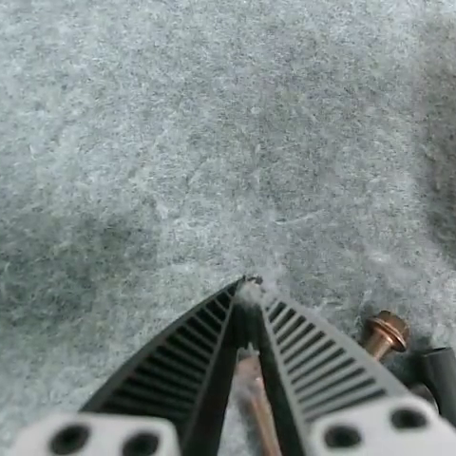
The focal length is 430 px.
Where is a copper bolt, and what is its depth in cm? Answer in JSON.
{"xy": [386, 332], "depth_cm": 18.1}
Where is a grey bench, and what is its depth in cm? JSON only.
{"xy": [161, 142], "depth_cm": 20.3}
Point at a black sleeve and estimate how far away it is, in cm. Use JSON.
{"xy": [446, 385], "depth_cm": 17.7}
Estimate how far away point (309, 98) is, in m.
0.23
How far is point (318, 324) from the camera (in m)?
0.10
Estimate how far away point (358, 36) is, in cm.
25.4
